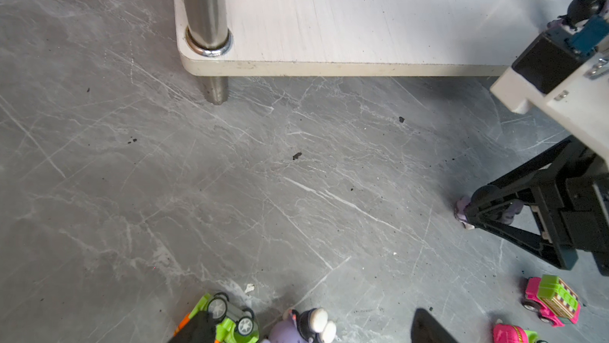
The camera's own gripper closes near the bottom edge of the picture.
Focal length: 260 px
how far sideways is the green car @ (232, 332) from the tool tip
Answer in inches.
Left: 2.0 in.
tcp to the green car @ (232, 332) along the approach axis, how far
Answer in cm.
4.9 cm.
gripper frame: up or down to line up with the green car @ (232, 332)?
Down.
